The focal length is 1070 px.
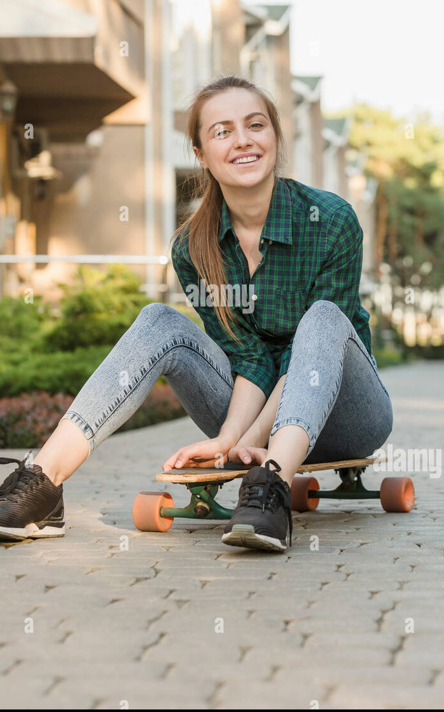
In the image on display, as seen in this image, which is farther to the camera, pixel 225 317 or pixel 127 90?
pixel 127 90

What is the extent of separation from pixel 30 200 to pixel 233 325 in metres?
12.9

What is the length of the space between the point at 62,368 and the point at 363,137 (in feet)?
165

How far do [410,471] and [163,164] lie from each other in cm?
1169

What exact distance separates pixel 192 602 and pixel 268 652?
0.56m

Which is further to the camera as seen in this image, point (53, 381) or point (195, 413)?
point (53, 381)

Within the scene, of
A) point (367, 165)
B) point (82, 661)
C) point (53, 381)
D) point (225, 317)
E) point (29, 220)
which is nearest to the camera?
point (82, 661)

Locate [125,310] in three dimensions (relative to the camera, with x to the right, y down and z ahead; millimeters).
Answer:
(-1033, -494, 11505)

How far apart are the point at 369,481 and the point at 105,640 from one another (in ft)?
12.4

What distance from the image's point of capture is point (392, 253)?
183ft

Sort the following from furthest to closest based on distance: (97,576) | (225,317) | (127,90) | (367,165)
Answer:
(367,165)
(127,90)
(225,317)
(97,576)

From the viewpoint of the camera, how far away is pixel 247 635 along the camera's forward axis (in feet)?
9.16

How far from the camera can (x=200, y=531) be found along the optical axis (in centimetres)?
441

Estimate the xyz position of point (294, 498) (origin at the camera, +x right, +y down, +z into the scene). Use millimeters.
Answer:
(329, 647, 4868)

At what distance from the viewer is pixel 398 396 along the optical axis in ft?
54.5

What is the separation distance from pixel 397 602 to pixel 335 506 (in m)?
2.15

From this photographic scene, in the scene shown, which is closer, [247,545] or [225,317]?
[247,545]

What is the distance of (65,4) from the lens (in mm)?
12016

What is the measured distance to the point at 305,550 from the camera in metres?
3.89

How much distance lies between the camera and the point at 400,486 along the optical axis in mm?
4777

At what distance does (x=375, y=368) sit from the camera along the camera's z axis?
170 inches

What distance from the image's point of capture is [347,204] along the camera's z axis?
4.26 meters

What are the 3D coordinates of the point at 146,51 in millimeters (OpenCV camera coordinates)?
(-1177, -4771, 16653)
